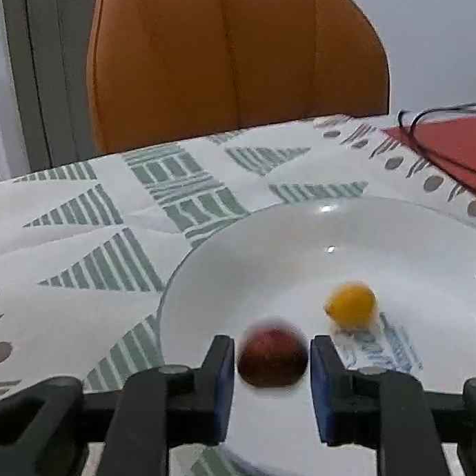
**Question:** If the small yellow fruit at pixel [352, 303]'s image x-coordinate (increasing rightward) were mistakenly reported using the dark red fruit at pixel [272, 357]'s, would the value be too small or too large? Return JSON.
**Answer:** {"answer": "too small"}

**Question:** In a mirror-image copy of this photo, is the small yellow fruit at pixel [352, 303] to the left or right of the dark red fruit at pixel [272, 357]? Return JSON.
**Answer:** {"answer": "left"}

**Question:** Does the small yellow fruit at pixel [352, 303] fail to be farther from the camera than the dark red fruit at pixel [272, 357]? Return JSON.
**Answer:** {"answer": "no"}

